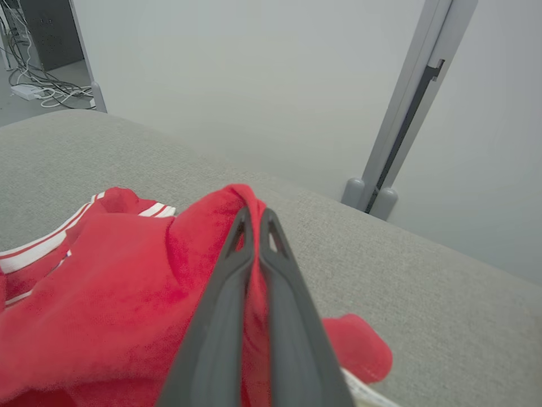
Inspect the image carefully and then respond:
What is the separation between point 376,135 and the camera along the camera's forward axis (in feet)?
1.74

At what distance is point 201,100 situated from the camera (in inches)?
27.99

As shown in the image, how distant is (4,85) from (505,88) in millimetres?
2203

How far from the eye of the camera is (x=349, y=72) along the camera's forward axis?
0.49m

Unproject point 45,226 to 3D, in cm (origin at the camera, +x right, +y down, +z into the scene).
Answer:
(-22.8, 2.4, 26.2)

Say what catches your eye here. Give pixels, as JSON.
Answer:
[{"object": "garment", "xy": [86, 306]}]

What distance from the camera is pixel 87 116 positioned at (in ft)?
1.62

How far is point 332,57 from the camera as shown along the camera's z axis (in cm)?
49.4

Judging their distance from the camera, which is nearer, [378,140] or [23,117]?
[378,140]

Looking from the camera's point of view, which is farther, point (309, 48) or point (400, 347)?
point (309, 48)

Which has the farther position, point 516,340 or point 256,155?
point 256,155

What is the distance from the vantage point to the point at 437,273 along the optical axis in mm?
282

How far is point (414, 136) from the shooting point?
1.654ft

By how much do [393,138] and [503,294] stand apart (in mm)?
331

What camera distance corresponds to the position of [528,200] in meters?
0.46

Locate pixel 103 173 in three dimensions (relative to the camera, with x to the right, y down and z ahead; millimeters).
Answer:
(-217, -39, 341)

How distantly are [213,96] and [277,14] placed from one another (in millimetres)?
252

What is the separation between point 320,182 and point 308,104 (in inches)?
7.13
